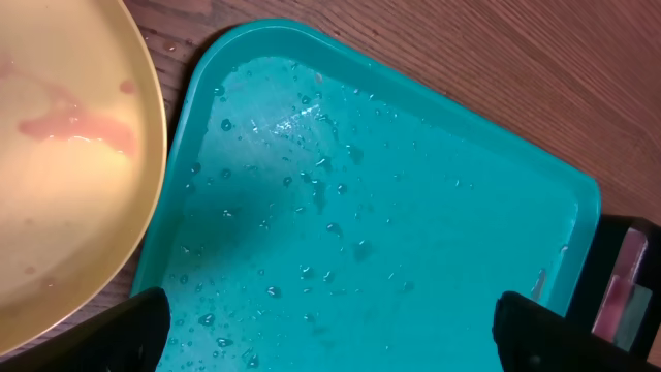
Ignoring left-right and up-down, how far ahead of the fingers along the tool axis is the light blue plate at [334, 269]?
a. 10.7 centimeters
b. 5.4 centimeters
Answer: a
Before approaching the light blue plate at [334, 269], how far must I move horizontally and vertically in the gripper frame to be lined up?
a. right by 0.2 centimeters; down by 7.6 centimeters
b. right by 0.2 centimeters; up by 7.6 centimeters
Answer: a
